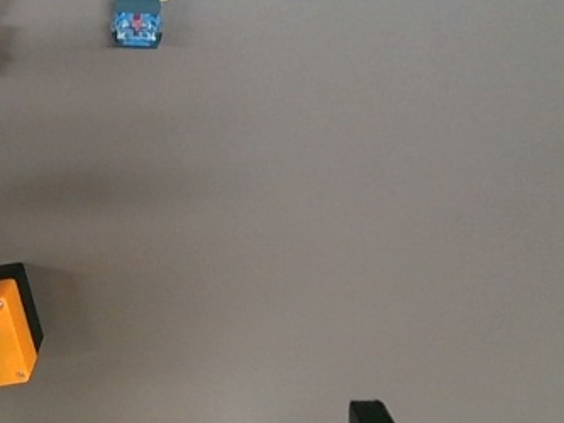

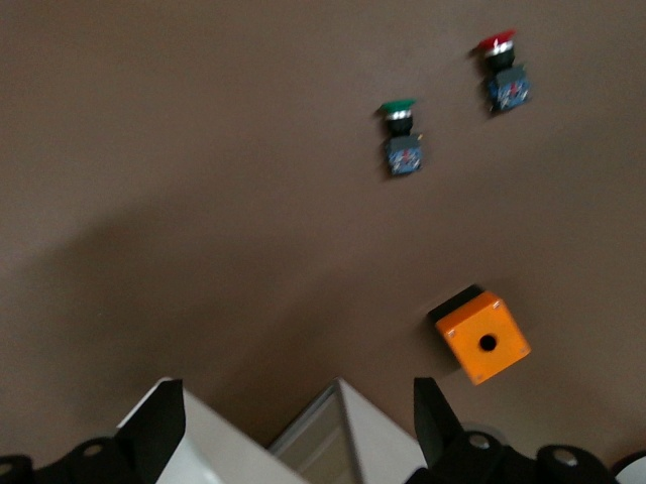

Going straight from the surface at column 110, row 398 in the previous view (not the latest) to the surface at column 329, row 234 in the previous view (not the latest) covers 0.255 m.
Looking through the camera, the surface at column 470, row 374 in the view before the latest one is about 0.652 m away.
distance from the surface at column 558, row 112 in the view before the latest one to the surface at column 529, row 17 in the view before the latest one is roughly 0.084 m
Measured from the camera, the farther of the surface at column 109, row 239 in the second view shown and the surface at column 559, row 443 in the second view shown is the surface at column 559, row 443 in the second view shown.
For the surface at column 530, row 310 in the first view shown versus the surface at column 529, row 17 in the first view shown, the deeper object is the surface at column 530, row 310 in the first view shown.
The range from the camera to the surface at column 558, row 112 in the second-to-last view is 0.563 m.
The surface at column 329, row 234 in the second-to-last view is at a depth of 0.576 m.
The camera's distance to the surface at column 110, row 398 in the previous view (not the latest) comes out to 0.608 m.
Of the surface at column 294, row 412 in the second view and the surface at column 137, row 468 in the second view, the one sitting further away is the surface at column 294, row 412 in the second view.
